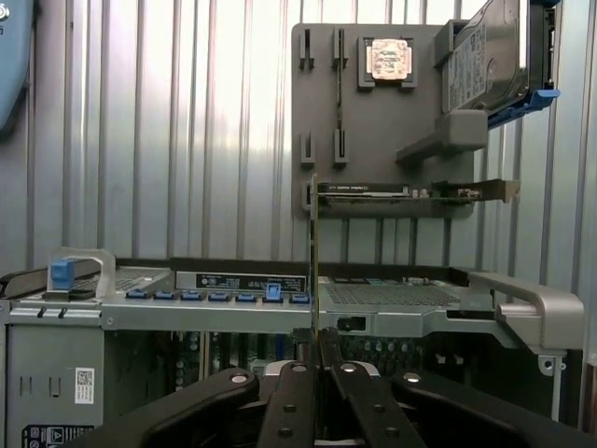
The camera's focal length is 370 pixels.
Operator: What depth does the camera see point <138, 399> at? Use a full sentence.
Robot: The camera is separated from point <138, 399> by 323mm.
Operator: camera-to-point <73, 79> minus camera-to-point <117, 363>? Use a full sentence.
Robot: The extra depth of point <73, 79> over point <117, 363> is 130mm.
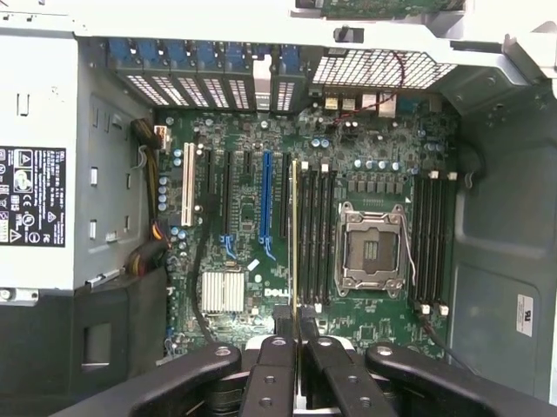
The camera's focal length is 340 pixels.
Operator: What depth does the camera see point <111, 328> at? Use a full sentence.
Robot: The camera is separated from point <111, 328> by 245mm.
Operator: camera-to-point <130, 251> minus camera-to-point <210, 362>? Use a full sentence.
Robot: The extra depth of point <130, 251> over point <210, 362> is 225mm.
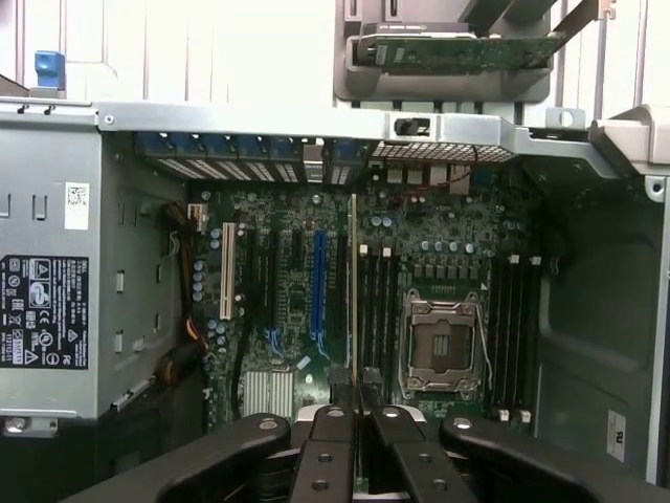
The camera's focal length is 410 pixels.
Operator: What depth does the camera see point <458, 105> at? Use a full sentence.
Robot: The camera is separated from point <458, 105> by 398mm.
